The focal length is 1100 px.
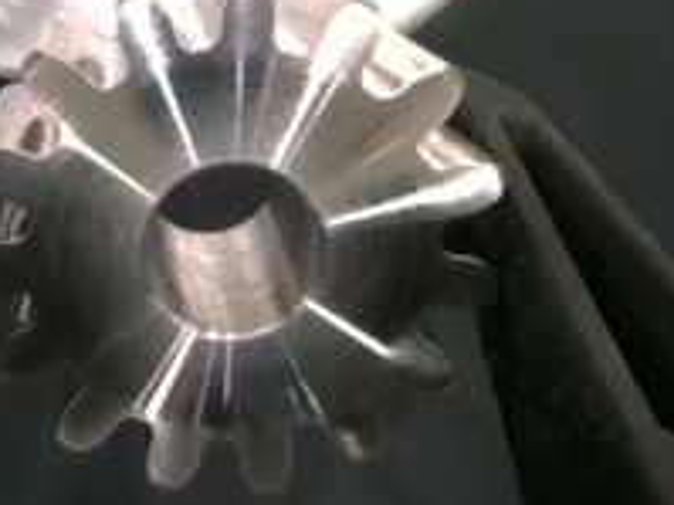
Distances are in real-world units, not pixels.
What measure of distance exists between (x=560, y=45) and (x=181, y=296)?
0.111m

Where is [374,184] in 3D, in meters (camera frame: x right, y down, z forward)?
(0.003, -0.006, 0.100)

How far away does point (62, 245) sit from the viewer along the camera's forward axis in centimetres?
9.7

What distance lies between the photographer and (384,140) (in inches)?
3.95

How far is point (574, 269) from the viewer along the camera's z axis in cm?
9.6

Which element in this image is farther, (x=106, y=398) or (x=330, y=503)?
(x=330, y=503)

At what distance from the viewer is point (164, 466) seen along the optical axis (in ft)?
0.352

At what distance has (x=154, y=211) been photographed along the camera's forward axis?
99 millimetres

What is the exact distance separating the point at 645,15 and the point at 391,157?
0.110 meters

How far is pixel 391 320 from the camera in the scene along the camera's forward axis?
0.105 meters

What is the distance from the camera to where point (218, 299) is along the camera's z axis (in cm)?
10.7

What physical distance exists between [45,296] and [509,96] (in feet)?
0.163

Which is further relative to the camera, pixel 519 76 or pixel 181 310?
pixel 519 76

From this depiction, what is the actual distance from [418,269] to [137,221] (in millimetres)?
26

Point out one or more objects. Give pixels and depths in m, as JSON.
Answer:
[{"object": "smaller gear", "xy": [235, 252], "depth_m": 0.112}]

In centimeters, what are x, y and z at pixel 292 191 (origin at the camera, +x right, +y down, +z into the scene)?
(-0.4, -0.6, 10.2)

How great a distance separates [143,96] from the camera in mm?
96
